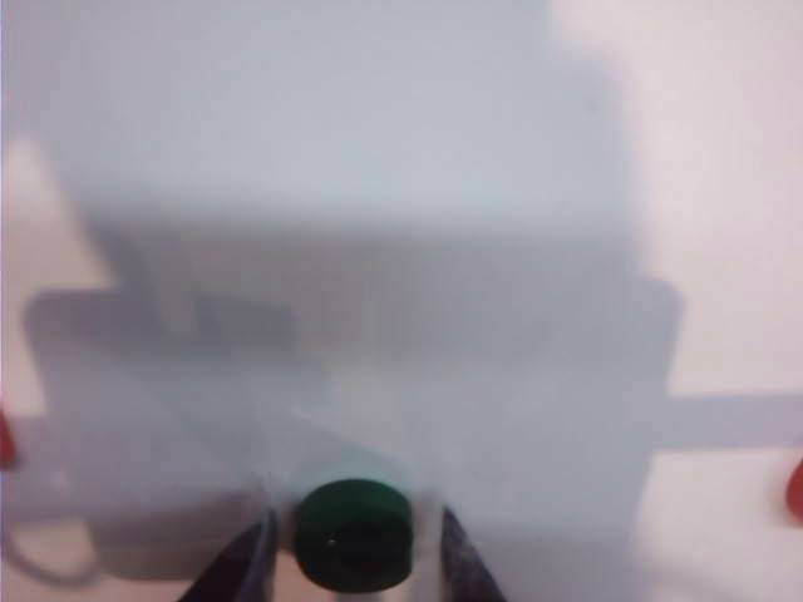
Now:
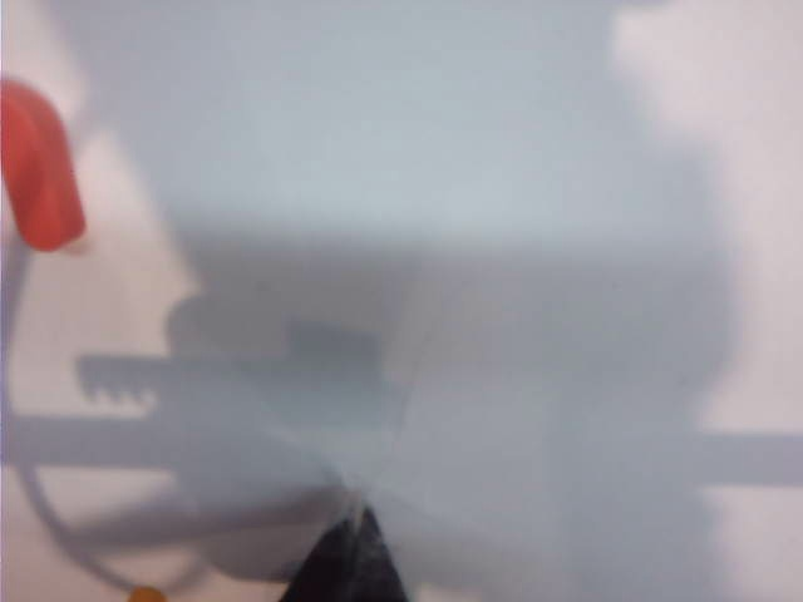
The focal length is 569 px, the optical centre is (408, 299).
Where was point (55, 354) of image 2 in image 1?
out of view
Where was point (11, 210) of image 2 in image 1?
out of view
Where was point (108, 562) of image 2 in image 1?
out of view
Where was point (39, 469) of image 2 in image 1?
out of view
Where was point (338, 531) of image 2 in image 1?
on the gripper
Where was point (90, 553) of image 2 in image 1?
out of view
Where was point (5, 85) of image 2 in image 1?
out of view
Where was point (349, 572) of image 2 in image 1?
on the gripper
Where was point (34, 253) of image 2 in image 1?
out of view
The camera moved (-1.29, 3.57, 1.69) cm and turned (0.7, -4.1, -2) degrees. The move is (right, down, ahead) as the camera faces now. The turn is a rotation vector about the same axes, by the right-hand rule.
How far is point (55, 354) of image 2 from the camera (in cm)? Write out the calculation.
In image 1: out of view, so can't triangulate
Depth by eye ≈ 9.5 cm
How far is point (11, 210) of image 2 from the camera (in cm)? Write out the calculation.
In image 1: out of view, so can't triangulate
Depth by eye ≈ 8.5 cm
